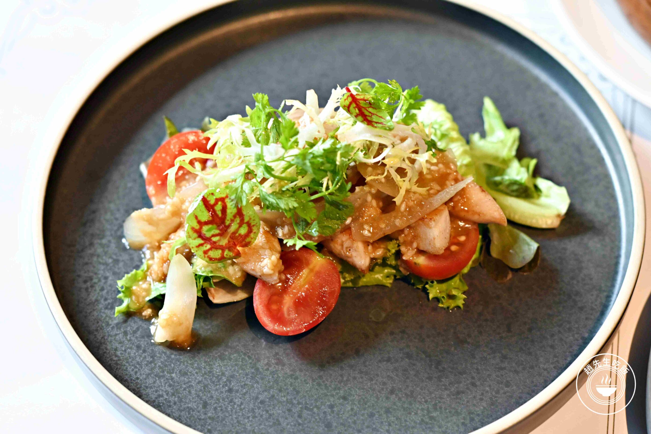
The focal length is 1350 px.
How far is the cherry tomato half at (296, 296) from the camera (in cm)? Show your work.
Edge pixels: (253, 290), (340, 290)
Real size: about 3.0 cm
Size in pixels = 340 - 253 = 87 px
Distance = focal length * real size / size in pixels = 1350 * 3.0 / 87 = 46.6 cm
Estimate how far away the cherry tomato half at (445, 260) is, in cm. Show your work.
Edge pixels: (417, 275), (476, 223)
Real size: about 2.8 cm
Size in pixels = sqrt((476 - 417)^2 + (275 - 223)^2) = 79 px
Distance = focal length * real size / size in pixels = 1350 * 2.8 / 79 = 47.8 cm
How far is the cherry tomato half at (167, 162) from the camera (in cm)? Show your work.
Edge pixels: (209, 138), (150, 200)
Real size: about 3.2 cm
Size in pixels = sqrt((209 - 150)^2 + (200 - 138)^2) = 86 px
Distance = focal length * real size / size in pixels = 1350 * 3.2 / 86 = 50.2 cm
